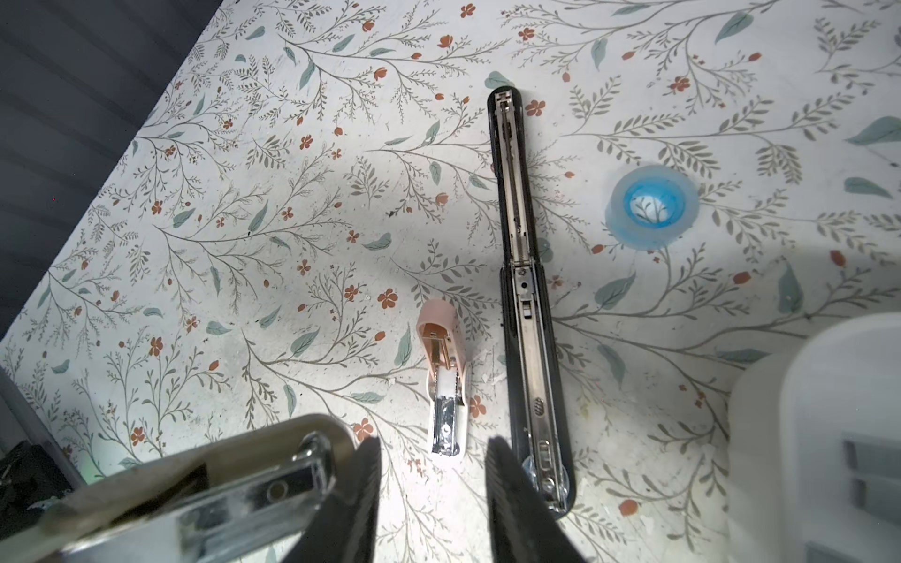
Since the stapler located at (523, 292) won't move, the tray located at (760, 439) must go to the left in the image to meet it.
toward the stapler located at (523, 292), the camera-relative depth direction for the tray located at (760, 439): farther
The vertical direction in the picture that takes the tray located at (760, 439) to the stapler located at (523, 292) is up.
